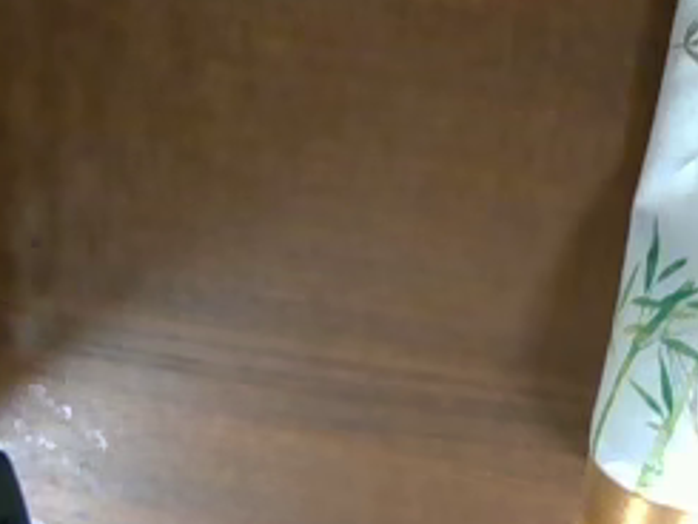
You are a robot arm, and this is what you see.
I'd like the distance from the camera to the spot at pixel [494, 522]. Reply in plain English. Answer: 321 mm or so.
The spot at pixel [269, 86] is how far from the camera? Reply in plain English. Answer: 290 mm or so.
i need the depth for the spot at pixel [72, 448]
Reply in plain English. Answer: The spot at pixel [72, 448] sits about 358 mm away.
